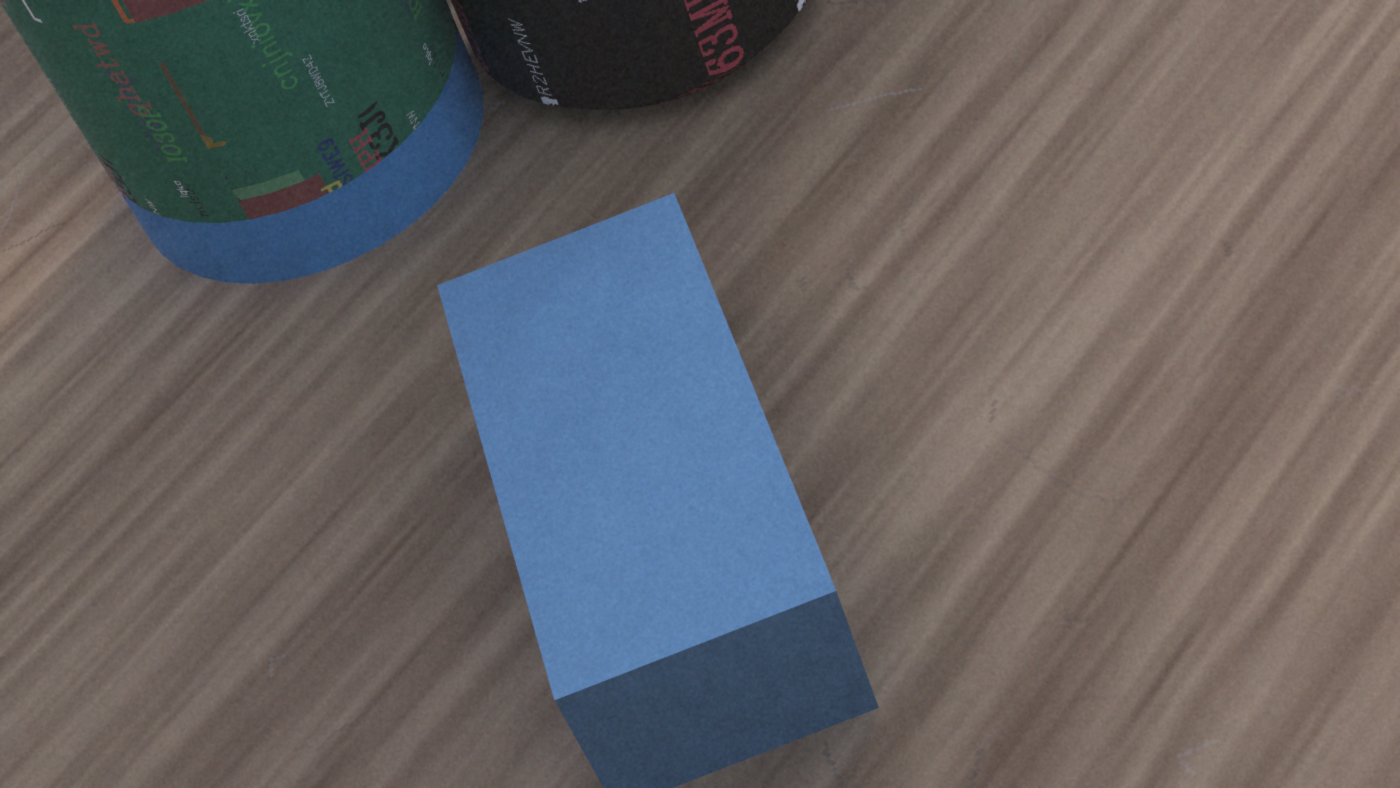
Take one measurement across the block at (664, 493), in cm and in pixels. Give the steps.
Actual size ≈ 3.7 cm
Opposite edges: (513, 552), (778, 449)
Apparent size = √((778 − 513)² + (552 − 449)²) = 284 px
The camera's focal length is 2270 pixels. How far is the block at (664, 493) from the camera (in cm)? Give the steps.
Distance = focal length × actual size ÷ apparent size = 2270 × 3.7 ÷ 284 = 29.6 cm
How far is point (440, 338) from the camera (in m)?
0.362
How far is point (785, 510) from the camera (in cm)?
28.7
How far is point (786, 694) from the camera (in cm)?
29.0
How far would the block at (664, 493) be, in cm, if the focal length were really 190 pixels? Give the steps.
Distance = focal length × actual size ÷ apparent size = 190 × 3.7 ÷ 284 = 2.5 cm
